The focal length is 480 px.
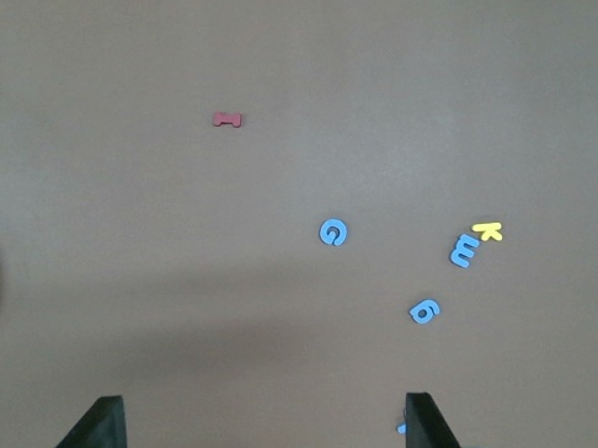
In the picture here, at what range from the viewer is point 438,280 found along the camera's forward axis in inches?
22.71

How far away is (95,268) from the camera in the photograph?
591mm

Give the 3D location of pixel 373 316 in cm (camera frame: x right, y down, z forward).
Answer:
(9.1, 11.4, 58.1)

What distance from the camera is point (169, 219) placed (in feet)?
1.920

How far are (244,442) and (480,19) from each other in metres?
0.590

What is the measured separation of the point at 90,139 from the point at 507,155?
507mm

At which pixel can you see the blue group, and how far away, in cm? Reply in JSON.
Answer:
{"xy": [332, 232], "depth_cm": 57.8}

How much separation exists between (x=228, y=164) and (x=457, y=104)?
0.931ft

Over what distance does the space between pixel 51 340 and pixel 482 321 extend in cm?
53.8

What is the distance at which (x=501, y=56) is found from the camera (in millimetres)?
563

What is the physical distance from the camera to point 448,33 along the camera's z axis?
0.565m

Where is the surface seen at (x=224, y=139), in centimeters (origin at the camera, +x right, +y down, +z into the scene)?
(-9.0, -10.2, 57.9)

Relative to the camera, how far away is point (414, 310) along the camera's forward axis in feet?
1.885

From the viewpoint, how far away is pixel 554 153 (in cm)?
56.5

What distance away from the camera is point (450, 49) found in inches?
22.26
